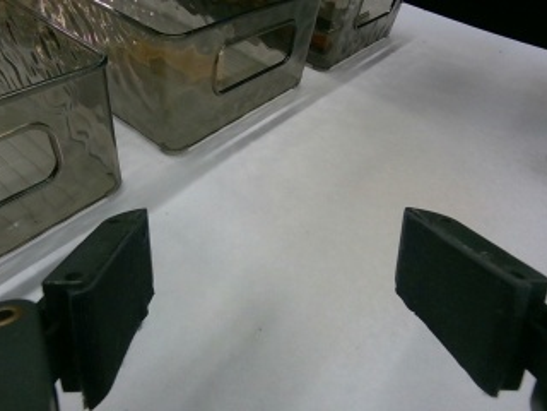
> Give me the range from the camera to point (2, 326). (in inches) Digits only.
2
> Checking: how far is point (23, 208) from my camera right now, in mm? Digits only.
156
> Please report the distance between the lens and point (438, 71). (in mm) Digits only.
392
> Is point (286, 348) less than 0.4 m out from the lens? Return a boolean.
True
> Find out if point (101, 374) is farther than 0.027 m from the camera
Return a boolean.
True
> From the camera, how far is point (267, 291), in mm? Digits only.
179
